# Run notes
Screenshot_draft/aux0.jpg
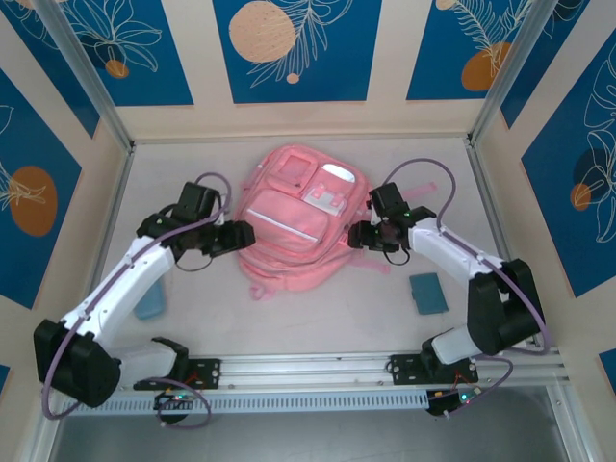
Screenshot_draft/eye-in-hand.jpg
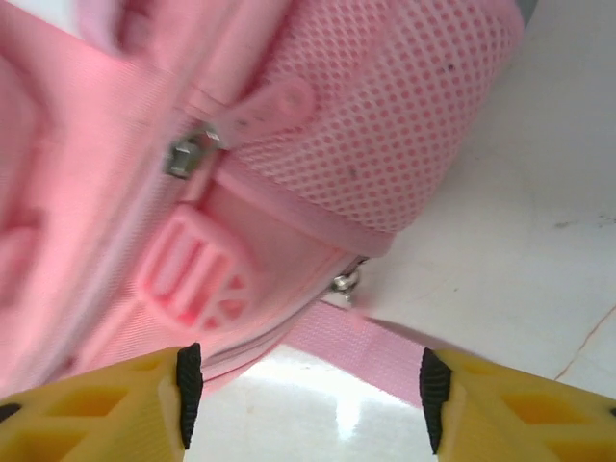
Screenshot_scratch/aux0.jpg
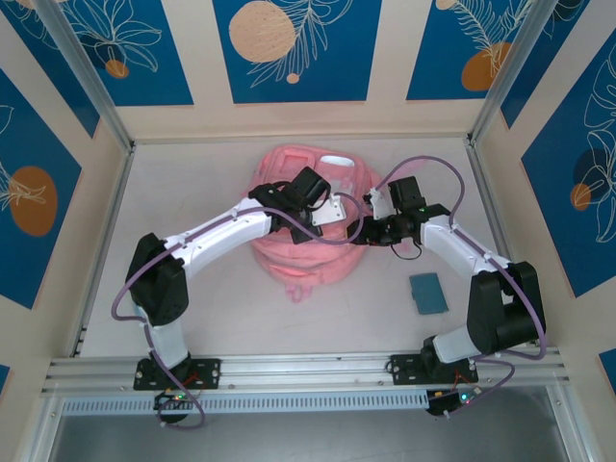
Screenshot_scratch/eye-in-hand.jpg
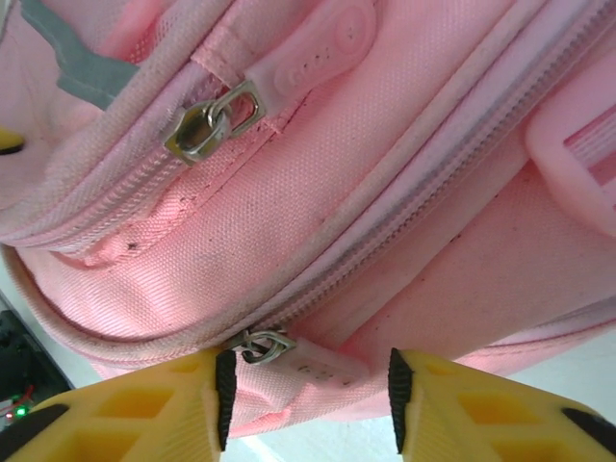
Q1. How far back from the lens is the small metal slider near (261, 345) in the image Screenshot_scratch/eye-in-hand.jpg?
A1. about 91 millimeters

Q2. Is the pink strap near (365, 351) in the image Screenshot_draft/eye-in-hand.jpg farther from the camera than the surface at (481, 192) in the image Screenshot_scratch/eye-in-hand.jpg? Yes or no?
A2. yes

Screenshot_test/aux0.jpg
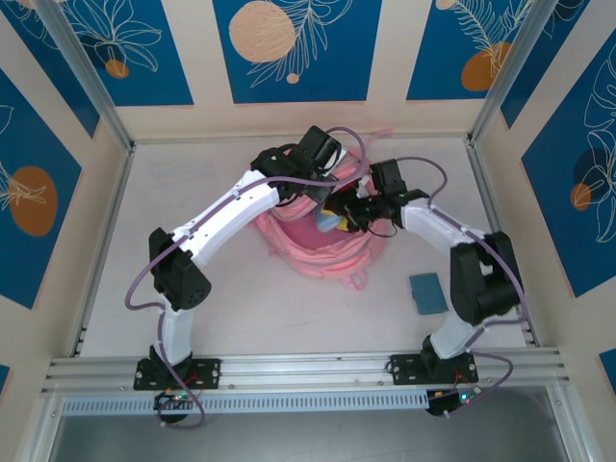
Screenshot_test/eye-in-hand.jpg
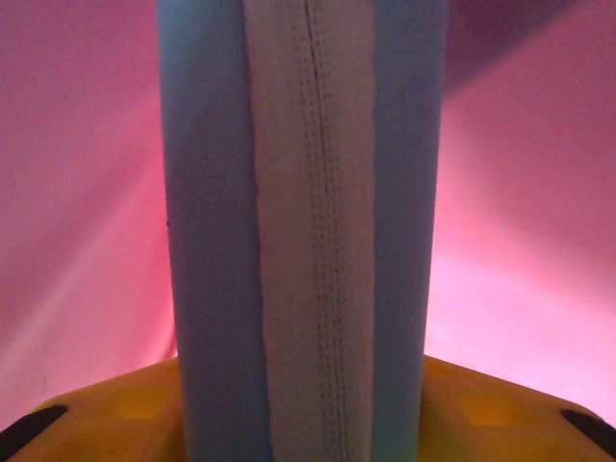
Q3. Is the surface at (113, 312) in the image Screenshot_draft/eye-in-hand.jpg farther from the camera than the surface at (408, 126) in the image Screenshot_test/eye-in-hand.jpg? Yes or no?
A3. yes

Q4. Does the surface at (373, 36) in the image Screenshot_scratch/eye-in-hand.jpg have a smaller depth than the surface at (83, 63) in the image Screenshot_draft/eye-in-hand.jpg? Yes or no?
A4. yes

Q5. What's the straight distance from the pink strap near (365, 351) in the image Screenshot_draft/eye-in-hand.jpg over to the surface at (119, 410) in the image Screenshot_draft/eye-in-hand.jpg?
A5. about 123 millimeters

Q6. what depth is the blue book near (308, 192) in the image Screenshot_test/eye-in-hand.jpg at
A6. about 55 millimeters

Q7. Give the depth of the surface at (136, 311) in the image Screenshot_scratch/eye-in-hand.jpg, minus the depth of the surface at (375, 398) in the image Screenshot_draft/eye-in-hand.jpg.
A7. -75 millimeters

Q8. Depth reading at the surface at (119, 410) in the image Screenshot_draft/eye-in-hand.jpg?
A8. about 63 millimeters

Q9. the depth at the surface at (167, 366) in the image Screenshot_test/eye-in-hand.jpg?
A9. about 78 millimeters

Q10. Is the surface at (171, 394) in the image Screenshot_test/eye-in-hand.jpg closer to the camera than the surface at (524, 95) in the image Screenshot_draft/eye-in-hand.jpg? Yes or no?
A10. yes

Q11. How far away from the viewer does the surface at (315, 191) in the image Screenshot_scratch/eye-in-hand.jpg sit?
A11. about 83 millimeters

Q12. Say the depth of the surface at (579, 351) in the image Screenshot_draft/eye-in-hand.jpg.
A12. about 143 millimeters

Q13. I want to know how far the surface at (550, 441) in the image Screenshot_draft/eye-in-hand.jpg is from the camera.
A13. about 58 millimeters

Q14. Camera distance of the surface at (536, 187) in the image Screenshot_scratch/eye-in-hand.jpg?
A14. about 91 millimeters

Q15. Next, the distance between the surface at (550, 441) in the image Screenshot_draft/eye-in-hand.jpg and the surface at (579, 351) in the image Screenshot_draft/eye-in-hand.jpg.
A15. about 109 millimeters

